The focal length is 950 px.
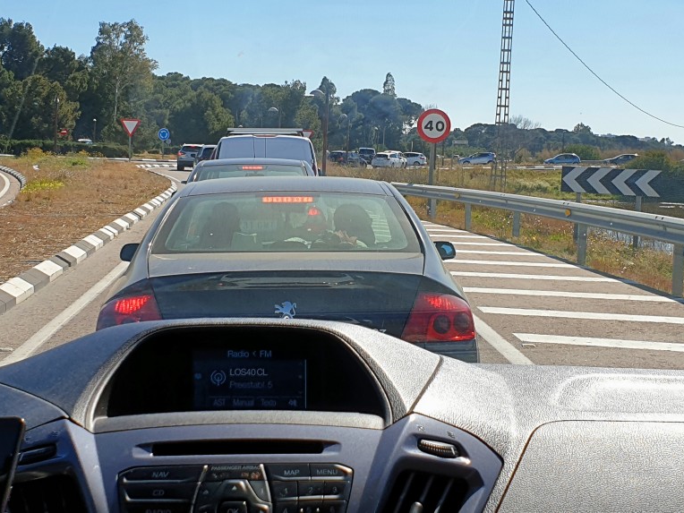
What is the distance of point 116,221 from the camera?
63.6ft

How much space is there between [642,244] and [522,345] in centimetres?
1038

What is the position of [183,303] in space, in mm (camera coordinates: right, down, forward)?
(-696, 209, 4191)

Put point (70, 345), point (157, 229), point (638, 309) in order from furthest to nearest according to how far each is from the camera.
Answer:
1. point (638, 309)
2. point (157, 229)
3. point (70, 345)

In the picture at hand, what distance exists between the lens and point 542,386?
2.68 m

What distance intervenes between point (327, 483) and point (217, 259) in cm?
263

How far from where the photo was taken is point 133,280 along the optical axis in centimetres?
444

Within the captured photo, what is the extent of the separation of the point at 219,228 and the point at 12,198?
2656cm

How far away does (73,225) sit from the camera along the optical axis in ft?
61.0

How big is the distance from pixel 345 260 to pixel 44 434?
2481 mm

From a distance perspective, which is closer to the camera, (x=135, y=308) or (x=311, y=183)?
(x=135, y=308)

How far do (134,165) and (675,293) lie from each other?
51353 millimetres

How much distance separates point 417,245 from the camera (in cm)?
495

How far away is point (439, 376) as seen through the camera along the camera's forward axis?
2471 mm

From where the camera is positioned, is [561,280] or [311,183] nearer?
[311,183]

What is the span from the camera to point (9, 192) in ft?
108

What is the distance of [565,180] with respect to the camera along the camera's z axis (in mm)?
18348

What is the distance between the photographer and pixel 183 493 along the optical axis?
194 centimetres

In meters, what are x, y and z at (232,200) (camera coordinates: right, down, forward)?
(-0.64, -0.32, 5.54)

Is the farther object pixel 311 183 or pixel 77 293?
pixel 77 293

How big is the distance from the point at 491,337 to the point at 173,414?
661 centimetres

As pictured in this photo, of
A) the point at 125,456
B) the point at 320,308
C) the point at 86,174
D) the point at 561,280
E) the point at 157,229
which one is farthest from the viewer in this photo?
the point at 86,174

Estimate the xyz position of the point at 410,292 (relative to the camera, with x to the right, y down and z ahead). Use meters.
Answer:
(0.31, 0.16, 4.29)
